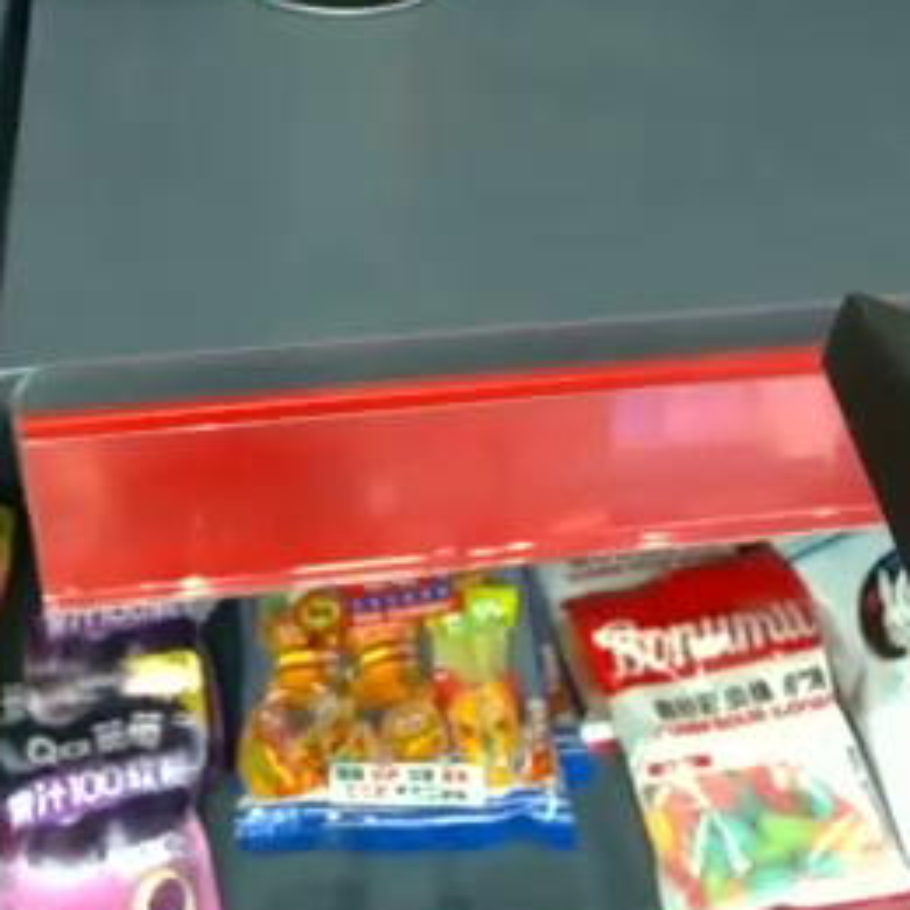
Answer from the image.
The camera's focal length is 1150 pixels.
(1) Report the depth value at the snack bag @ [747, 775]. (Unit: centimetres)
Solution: 56.0 cm from the camera.
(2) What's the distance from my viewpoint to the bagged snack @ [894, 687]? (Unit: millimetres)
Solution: Close to 579 mm.
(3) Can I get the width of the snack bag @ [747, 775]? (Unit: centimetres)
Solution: Best guess: 10.9 cm.
